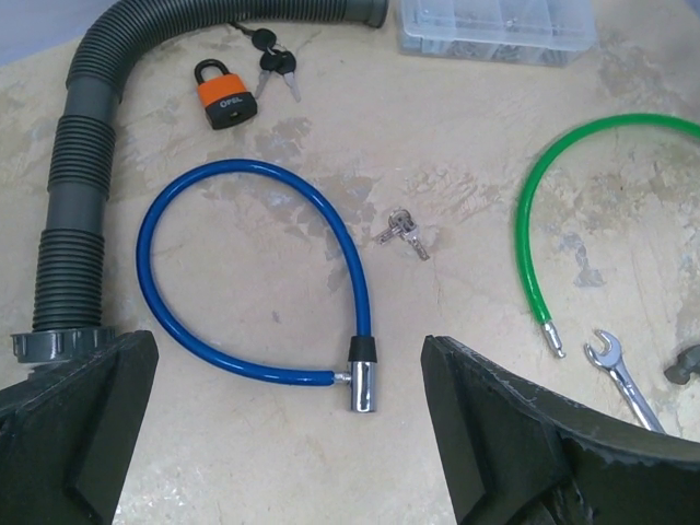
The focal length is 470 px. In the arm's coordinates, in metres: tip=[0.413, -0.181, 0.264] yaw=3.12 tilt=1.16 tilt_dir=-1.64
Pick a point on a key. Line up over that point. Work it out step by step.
Key: at (287, 66)
Where the gripper would land: (267, 391)
Error right in the picture: about 0.008 m
Error up in the picture: about 0.310 m
Picture right, in the arm's axes = (cos(yaw), sin(yaw)) = (cos(3.12), sin(3.12)) = (-1.000, 0.022)
Picture up, in the arm's axes = (-sin(yaw), cos(yaw)) = (-0.022, -1.000)
Move = error right * picture right + error up * picture up = 0.008 * (-1.000, 0.022) + 0.310 * (-0.022, -1.000) = (-0.015, -0.310) m
Goal = tip + move = (0.413, -0.181) + (-0.015, -0.310) = (0.398, -0.491) m
Length of the move = sqrt((-0.015)^2 + (-0.310)^2) = 0.310 m
Lined up to begin with (within 0.02 m)? 0.310 >= 0.02, so no
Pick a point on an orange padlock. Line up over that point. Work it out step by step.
Orange padlock: at (229, 103)
Where the gripper would land: (267, 391)
Error right in the picture: about -0.044 m
Error up in the picture: about 0.248 m
Picture right, in the arm's axes = (cos(yaw), sin(yaw)) = (cos(3.12), sin(3.12)) = (-1.000, 0.022)
Picture up, in the arm's axes = (-sin(yaw), cos(yaw)) = (-0.022, -1.000)
Move = error right * picture right + error up * picture up = -0.044 * (-1.000, 0.022) + 0.248 * (-0.022, -1.000) = (0.039, -0.249) m
Goal = tip + move = (0.413, -0.181) + (0.039, -0.249) = (0.452, -0.430) m
Length of the move = sqrt(0.039^2 + (-0.249)^2) = 0.252 m
Lined up to begin with (within 0.02 m)? 0.252 >= 0.02, so no
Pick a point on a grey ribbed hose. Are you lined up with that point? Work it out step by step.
Grey ribbed hose: at (139, 22)
Where the gripper would land: (267, 391)
Error right in the picture: about -0.128 m
Error up in the picture: about 0.316 m
Picture right, in the arm's axes = (cos(yaw), sin(yaw)) = (cos(3.12), sin(3.12)) = (-1.000, 0.022)
Picture up, in the arm's axes = (-sin(yaw), cos(yaw)) = (-0.022, -1.000)
Move = error right * picture right + error up * picture up = -0.128 * (-1.000, 0.022) + 0.316 * (-0.022, -1.000) = (0.121, -0.319) m
Goal = tip + move = (0.413, -0.181) + (0.121, -0.319) = (0.534, -0.500) m
Length of the move = sqrt(0.121^2 + (-0.319)^2) = 0.341 m
Lined up (within 0.02 m)? 0.341 >= 0.02, so no
